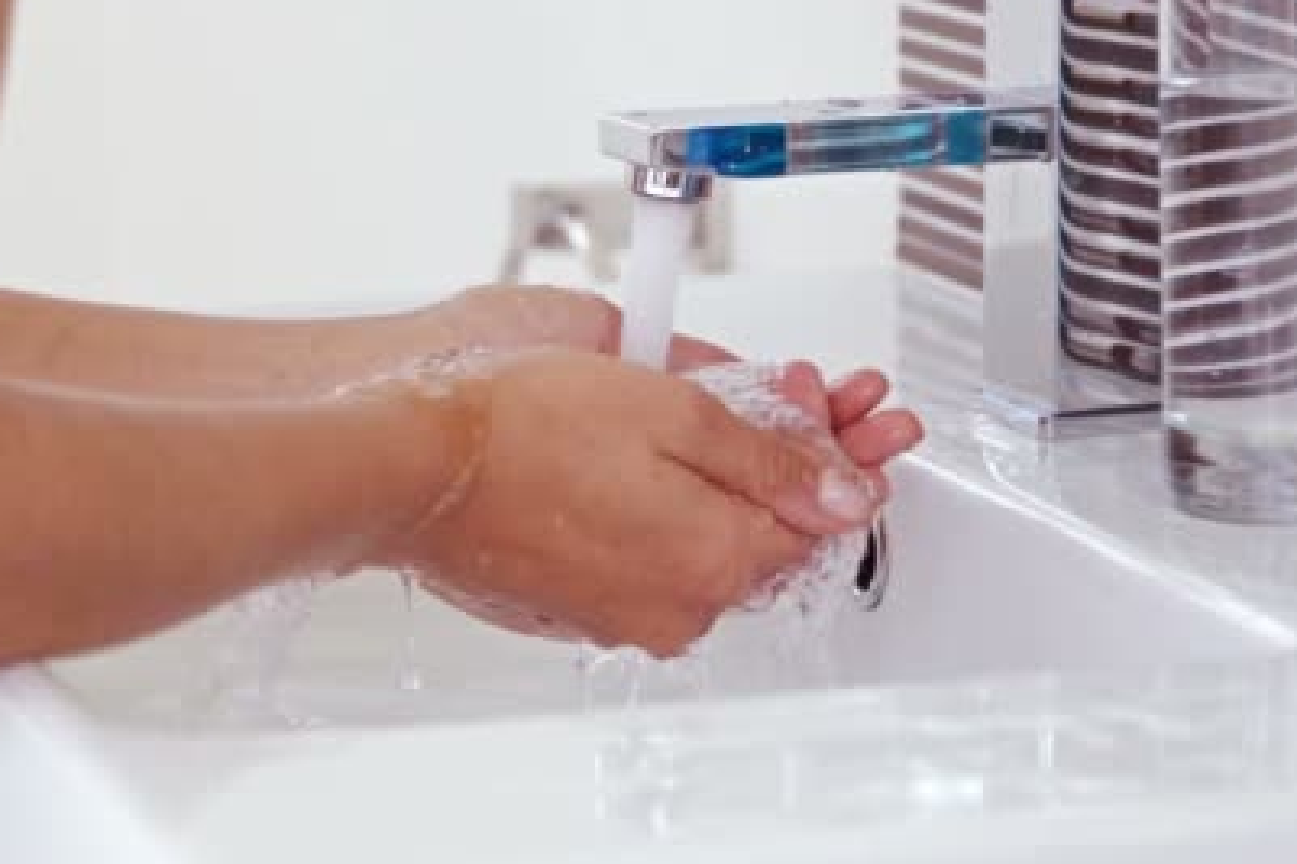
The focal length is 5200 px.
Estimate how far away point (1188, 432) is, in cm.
143.0
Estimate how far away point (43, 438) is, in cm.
124.7
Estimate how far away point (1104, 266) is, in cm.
151.5
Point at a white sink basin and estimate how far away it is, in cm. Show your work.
Position in the image: (916, 635)
Opposite edges: (63, 684), (1295, 635)
Apparent span = √((1295 - 63)² + (684 - 635)²) = 1233 px
True span ≈ 36.0 cm
Depth = focal length × true span / apparent span = 5200 × 36.0 / 1233 = 151.8 cm
